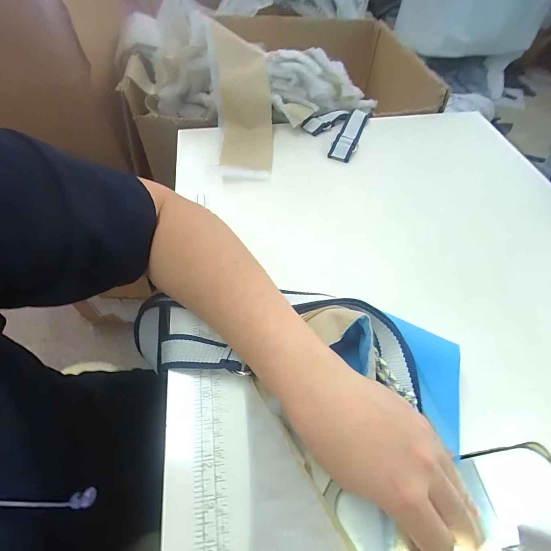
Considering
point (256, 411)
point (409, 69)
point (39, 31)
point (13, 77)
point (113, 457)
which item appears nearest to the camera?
point (256, 411)

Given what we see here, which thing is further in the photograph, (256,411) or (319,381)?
(256,411)

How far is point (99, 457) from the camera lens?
1.227 feet

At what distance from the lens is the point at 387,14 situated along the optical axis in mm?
1334

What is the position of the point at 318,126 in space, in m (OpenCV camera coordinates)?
(0.068, -0.235, 0.486)

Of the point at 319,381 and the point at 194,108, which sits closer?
the point at 319,381

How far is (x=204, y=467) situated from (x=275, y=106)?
46.7cm

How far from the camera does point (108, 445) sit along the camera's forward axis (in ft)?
1.263

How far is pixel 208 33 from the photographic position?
494 mm

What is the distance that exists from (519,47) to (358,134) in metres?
1.898

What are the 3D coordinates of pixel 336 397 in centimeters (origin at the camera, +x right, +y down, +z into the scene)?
(3.9, 7.8, 19.6)

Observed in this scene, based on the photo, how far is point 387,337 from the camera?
275 millimetres

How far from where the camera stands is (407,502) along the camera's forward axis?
170mm

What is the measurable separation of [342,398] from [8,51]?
80.5cm

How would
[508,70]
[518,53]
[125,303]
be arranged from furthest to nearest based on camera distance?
[508,70] > [518,53] > [125,303]

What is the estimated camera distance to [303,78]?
466mm

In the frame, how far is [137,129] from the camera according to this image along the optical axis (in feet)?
1.903

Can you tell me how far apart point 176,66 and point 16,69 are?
0.371 m

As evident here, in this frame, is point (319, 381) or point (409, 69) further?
point (409, 69)

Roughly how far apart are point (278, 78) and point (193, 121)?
0.527 ft

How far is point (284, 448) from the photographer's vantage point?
217 mm

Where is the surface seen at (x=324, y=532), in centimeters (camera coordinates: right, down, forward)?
(3.1, 16.1, 19.3)
